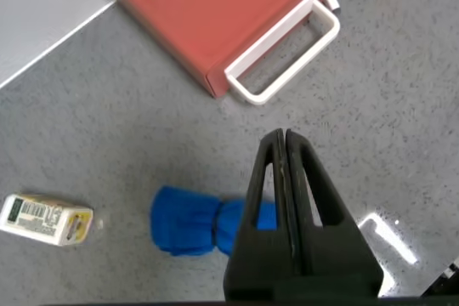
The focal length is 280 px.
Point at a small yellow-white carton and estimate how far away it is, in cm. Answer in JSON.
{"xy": [43, 219], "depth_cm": 29.8}
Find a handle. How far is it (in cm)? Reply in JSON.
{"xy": [283, 55], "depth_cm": 37.2}
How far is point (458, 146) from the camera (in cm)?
34.5
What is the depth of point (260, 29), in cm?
29.8
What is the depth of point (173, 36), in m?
0.295
